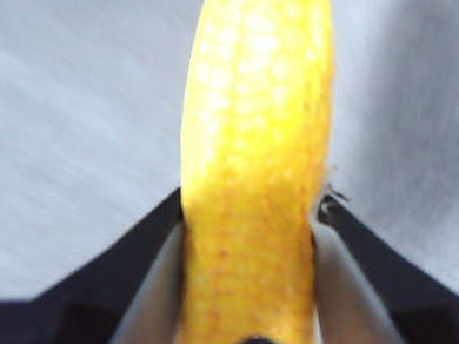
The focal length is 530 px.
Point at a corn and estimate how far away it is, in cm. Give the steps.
Position in the image: (255, 125)
Opposite edges: (181, 155), (323, 163)
Size in the image = sqrt((323 - 181)^2 + (163 - 155)^2) = 142 px
Physical size ≈ 3.0 cm
Distance = focal length * physical size / size in the image = 530 * 3.0 / 142 = 11.2 cm
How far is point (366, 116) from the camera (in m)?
0.251
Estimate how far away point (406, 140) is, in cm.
24.6
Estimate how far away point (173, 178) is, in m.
0.264
